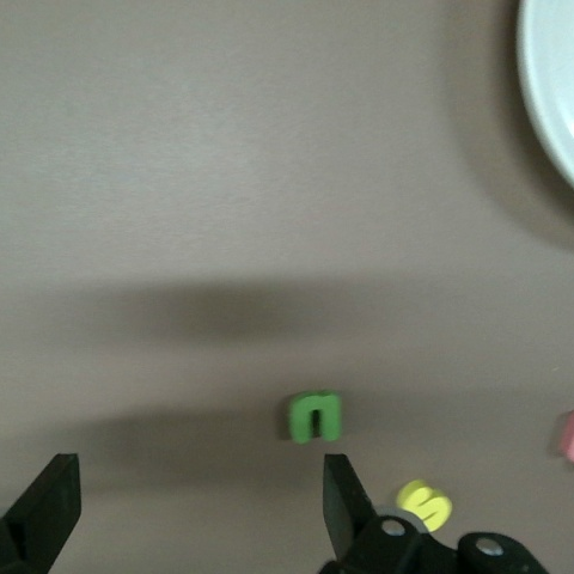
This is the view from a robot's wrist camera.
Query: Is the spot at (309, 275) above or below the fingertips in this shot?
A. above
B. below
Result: A.
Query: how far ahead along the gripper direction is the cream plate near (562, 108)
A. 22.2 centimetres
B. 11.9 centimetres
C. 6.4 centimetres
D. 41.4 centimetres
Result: C.
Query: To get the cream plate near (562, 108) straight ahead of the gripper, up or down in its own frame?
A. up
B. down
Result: A.
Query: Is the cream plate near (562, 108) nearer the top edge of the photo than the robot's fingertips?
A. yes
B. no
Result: A.
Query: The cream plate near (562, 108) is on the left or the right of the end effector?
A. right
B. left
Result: A.
